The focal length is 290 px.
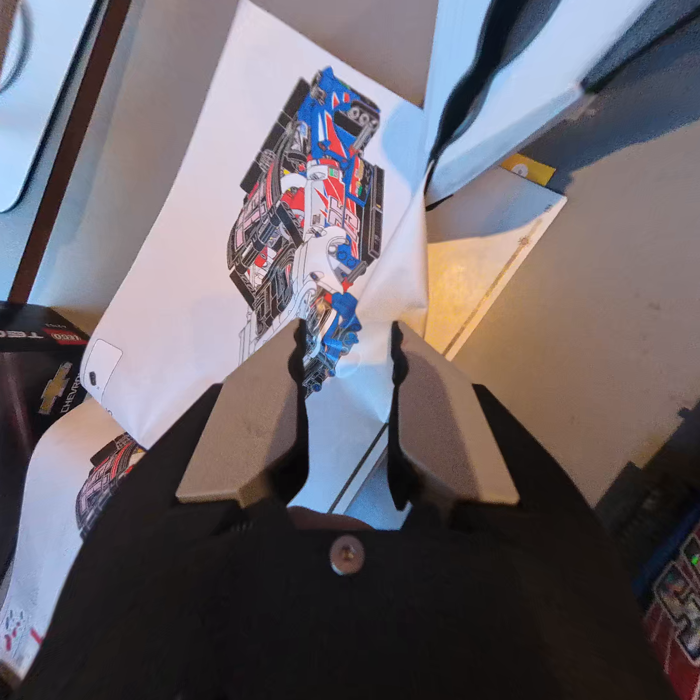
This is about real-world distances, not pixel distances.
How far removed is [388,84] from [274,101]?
0.231ft

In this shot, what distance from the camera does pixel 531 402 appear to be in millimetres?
161

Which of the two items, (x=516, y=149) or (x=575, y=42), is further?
(x=516, y=149)

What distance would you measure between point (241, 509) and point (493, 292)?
0.16m

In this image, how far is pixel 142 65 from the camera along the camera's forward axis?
0.678 ft

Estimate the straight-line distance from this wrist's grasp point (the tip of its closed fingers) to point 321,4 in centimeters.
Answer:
19.7

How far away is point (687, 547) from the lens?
120 mm

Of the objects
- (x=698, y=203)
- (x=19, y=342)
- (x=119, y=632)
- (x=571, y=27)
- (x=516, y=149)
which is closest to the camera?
(x=119, y=632)

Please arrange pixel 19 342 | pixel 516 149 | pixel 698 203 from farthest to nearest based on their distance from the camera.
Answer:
pixel 19 342, pixel 698 203, pixel 516 149

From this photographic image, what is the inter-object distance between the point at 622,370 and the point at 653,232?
0.231ft

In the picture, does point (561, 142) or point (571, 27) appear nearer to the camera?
point (571, 27)

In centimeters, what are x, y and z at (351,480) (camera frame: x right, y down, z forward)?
(0.1, 8.2, 18.4)

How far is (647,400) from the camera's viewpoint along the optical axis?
149mm

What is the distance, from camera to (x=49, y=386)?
20.0 cm

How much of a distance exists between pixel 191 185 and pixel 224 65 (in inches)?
3.06

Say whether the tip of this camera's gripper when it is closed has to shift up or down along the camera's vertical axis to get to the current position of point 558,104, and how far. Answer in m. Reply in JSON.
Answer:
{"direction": "up", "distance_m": 0.059}

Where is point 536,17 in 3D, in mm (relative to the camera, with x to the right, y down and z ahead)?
(66, -117, 103)

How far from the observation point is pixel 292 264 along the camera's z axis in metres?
0.18

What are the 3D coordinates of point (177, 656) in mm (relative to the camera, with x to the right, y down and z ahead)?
(-23, 41, 40)

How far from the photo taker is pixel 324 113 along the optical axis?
0.582ft

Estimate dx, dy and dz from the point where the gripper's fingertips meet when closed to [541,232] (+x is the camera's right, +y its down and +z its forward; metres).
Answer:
(0.103, -0.048, 0.004)

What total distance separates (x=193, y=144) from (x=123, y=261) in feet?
0.32

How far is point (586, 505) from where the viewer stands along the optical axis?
6.1 cm

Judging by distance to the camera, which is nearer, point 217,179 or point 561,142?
point 561,142

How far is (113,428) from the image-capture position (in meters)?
0.20

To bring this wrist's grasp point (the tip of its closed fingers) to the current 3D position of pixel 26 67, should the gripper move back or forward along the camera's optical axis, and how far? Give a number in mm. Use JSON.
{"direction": "forward", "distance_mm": 71}

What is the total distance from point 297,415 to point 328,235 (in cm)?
13.0
